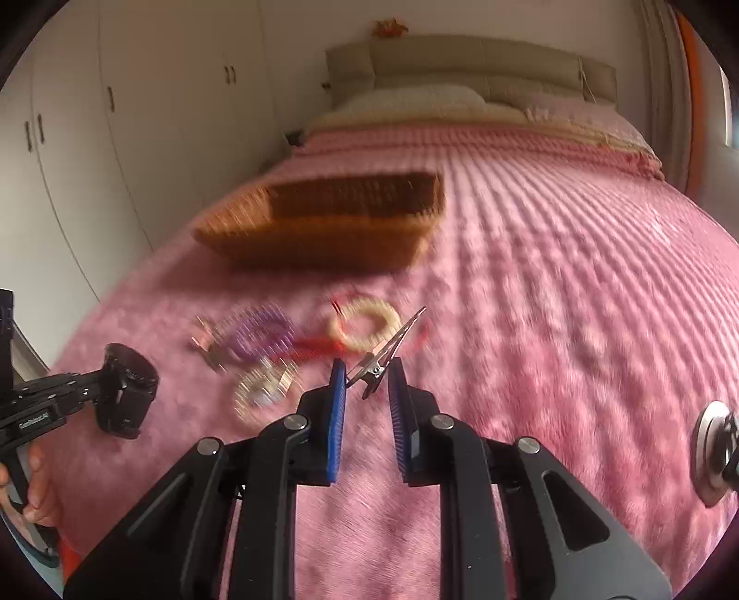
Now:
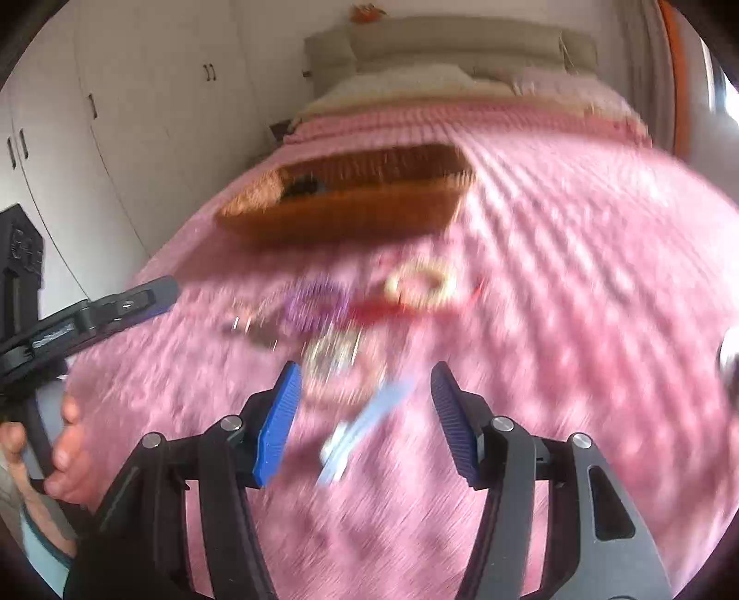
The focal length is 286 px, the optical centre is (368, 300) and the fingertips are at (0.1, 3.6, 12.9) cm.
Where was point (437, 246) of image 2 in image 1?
[395, 285]
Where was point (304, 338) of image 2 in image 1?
[247, 365]
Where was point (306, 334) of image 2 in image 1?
[250, 362]
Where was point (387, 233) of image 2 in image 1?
[349, 267]
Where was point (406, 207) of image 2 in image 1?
[367, 244]
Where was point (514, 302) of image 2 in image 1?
[458, 353]
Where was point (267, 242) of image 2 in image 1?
[241, 263]
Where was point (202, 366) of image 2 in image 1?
[164, 376]
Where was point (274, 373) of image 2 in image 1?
[219, 395]
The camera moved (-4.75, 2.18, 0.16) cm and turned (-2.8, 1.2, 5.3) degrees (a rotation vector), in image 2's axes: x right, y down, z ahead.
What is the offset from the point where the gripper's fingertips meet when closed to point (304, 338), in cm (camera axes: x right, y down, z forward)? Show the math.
Same point in image 1: (247, 365)
Lens distortion: too large to triangulate
Depth by eye ≈ 20.7 cm
Right of the camera = (x − centre x) × depth ÷ focal length = (304 − 368) × 20.7 ÷ 286 = -4.6 cm
Down from the camera = (y − centre y) × depth ÷ focal length = (338 − 300) × 20.7 ÷ 286 = 2.8 cm
Offset = (right, down, depth) − fingertips = (-4.6, 2.8, 20.7) − (0.1, 3.6, 12.9) = (-4.7, -0.8, 7.8) cm
Is that point where the fingertips would close? no
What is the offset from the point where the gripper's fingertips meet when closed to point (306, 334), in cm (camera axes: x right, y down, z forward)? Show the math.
Same point in image 1: (250, 362)
Lens distortion: too large to triangulate
Depth by eye ≈ 20.9 cm
Right of the camera = (x − centre x) × depth ÷ focal length = (306 − 368) × 20.9 ÷ 286 = -4.5 cm
Down from the camera = (y − centre y) × depth ÷ focal length = (334 − 300) × 20.9 ÷ 286 = 2.5 cm
Offset = (right, down, depth) − fingertips = (-4.5, 2.5, 20.9) − (0.1, 3.6, 12.9) = (-4.6, -1.1, 8.0) cm
Is that point where the fingertips would close? no
